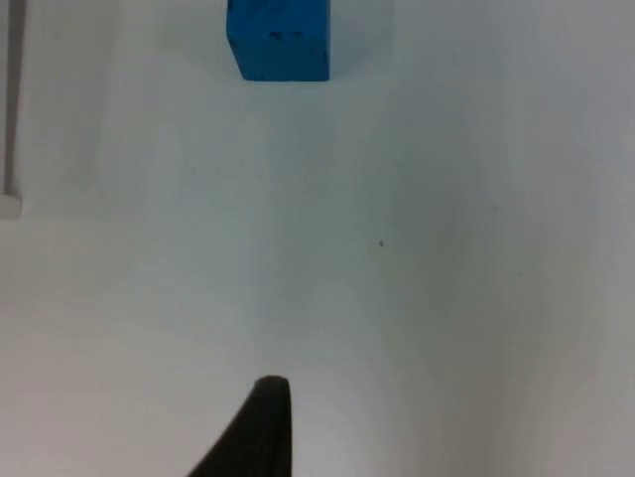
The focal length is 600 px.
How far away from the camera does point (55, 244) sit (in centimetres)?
34.1

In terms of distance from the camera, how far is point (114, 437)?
0.322 m

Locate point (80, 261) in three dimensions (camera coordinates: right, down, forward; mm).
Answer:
(-131, 3, 339)

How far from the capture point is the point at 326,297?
0.328 m

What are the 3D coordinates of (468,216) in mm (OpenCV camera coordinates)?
(83, -22, 330)

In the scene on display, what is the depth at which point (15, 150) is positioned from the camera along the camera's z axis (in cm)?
35.1

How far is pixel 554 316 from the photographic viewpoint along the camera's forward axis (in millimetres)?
319

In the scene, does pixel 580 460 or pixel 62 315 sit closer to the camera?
pixel 580 460

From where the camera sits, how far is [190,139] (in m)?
0.347

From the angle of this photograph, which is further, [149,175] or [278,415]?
[149,175]

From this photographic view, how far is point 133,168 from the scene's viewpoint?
0.346 metres

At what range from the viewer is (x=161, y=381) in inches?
12.82

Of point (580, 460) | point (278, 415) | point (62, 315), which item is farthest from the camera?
point (62, 315)

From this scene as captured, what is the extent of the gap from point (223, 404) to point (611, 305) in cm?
21.0

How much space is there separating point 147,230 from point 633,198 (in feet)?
0.870

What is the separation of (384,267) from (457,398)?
7.8 centimetres

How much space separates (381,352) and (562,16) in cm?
21.5

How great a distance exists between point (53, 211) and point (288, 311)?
145mm

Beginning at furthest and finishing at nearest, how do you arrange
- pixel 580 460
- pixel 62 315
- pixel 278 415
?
pixel 62 315 → pixel 580 460 → pixel 278 415

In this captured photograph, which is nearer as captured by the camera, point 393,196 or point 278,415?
point 278,415

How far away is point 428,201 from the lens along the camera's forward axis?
0.333m

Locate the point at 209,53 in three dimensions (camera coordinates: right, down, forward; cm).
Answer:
(-6.2, -11.8, 35.4)

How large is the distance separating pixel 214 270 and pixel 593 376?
207mm
